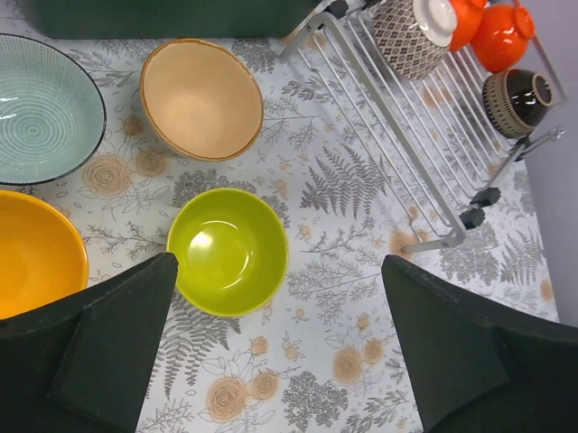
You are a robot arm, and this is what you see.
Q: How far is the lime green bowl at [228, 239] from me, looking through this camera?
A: Estimated at 35.3 centimetres.
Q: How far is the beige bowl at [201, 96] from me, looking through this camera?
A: Estimated at 36.0 centimetres.
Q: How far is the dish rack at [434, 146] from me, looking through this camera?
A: Estimated at 54.8 centimetres.
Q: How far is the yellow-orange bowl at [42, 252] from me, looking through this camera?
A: Estimated at 26.1 centimetres.
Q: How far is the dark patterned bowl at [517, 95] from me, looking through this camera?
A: Estimated at 51.9 centimetres.
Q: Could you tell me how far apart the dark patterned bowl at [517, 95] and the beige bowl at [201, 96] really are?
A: It's about 46.2 centimetres.
